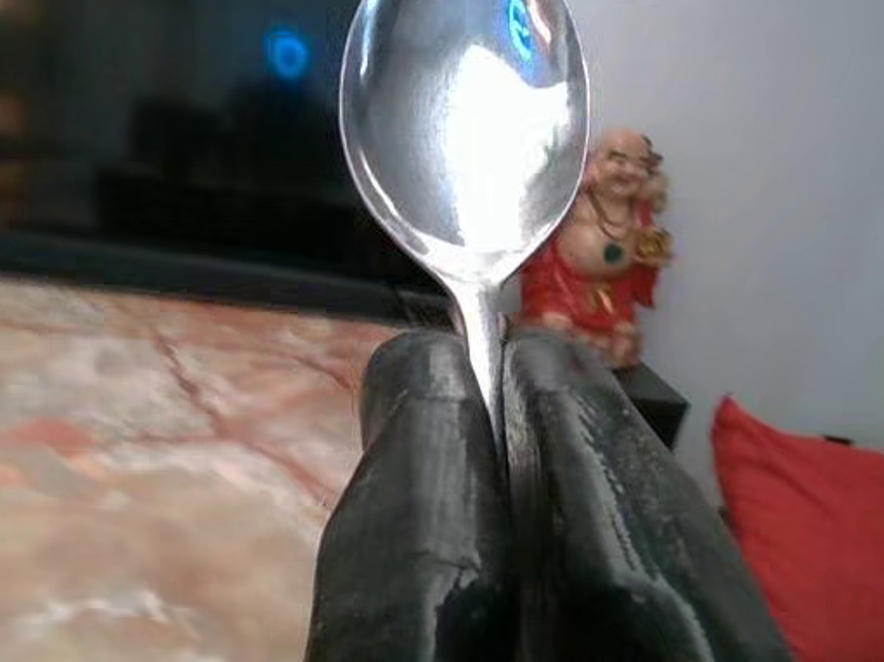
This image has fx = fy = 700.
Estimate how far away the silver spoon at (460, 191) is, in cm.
11.7
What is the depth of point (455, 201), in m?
0.112
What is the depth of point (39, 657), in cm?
31.3
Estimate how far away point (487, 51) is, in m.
0.114
